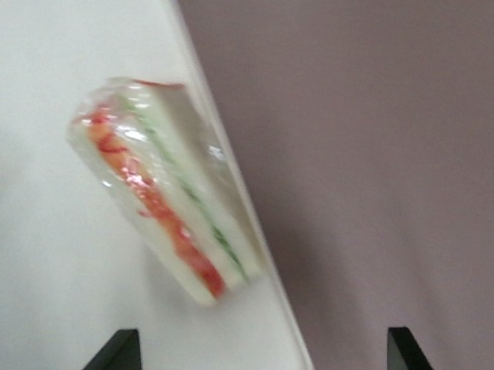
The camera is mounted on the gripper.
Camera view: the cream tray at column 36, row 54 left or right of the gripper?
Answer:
Left.
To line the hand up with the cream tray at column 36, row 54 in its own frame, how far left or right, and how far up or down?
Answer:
185 millimeters to the left, 131 millimeters up.
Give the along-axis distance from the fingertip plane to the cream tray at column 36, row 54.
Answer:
Approx. 178 millimeters.
